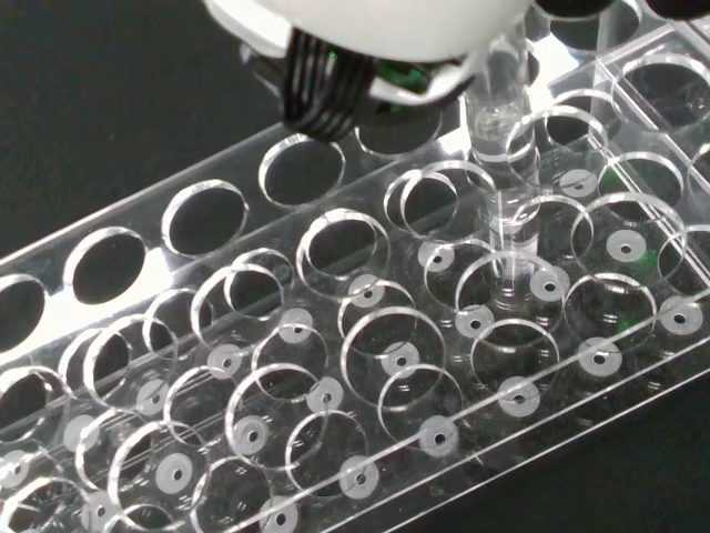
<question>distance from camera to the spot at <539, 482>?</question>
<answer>It's about 18 centimeters away.</answer>
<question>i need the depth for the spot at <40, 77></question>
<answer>Estimated at 29 centimeters.</answer>
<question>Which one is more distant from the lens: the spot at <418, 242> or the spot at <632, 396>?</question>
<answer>The spot at <418, 242>, it's more distant.</answer>
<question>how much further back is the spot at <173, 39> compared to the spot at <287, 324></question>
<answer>The gap is 7 centimeters.</answer>
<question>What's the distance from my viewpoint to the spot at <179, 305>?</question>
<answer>22 centimeters or so.</answer>
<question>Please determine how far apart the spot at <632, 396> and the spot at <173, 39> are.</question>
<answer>Just about 22 centimeters.</answer>
